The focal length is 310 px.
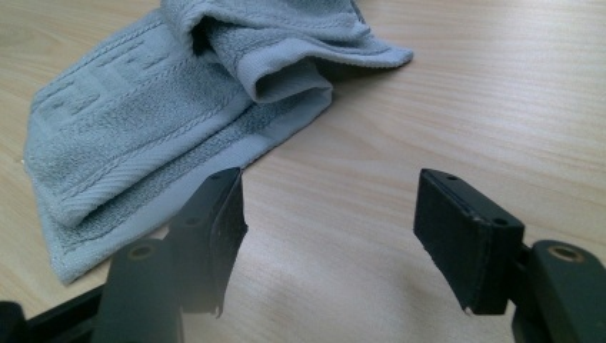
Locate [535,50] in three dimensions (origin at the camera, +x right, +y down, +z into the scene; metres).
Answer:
(0.147, -0.076, 0.194)

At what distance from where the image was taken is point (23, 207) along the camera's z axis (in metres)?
0.172

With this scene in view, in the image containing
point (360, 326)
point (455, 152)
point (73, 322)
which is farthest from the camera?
point (455, 152)

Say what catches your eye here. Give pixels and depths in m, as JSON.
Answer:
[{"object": "towel", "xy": [143, 122], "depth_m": 0.177}]

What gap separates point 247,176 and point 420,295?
9.8 cm

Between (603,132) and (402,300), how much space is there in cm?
13.1

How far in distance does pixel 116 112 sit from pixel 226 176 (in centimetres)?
12.4

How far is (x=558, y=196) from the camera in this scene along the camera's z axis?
0.132m

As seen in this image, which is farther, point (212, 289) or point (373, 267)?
point (373, 267)

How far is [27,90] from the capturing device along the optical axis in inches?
9.82

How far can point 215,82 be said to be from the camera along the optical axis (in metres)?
0.186

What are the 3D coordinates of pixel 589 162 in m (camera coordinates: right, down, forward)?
(0.130, -0.004, 0.140)

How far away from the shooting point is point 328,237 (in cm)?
13.5

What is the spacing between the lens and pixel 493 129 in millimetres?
160

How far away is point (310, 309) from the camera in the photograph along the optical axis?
0.118 meters

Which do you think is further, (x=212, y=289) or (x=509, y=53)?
(x=509, y=53)

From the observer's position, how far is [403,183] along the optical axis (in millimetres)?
147

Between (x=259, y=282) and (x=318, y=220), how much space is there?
0.037 meters
